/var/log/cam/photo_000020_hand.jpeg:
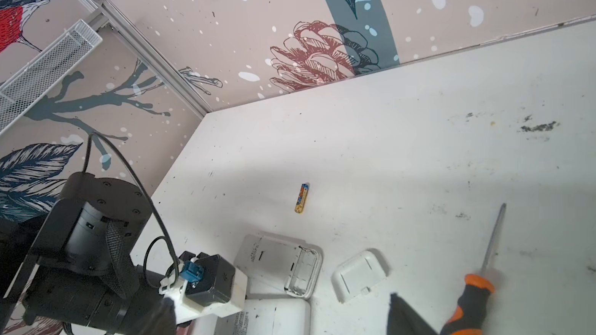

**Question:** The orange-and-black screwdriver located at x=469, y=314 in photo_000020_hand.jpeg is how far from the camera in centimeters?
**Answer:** 19.4

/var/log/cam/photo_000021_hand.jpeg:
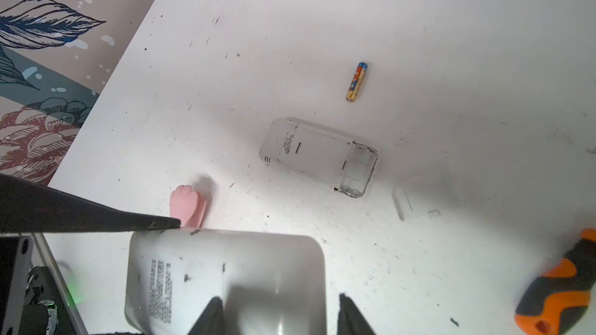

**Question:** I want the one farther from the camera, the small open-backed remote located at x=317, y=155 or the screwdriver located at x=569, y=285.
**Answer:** small open-backed remote

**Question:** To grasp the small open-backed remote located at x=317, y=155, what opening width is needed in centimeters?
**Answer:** 5.6

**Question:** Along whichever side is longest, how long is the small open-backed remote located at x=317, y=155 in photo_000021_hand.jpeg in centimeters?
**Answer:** 12.7

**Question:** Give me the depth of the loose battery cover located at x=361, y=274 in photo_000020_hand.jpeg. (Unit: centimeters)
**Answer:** 27.2

